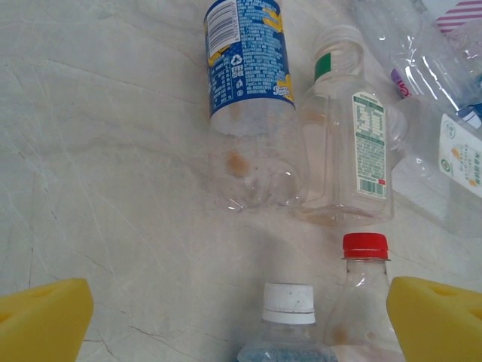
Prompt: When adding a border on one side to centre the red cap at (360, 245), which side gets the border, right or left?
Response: right

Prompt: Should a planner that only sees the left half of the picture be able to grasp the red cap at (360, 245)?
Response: no

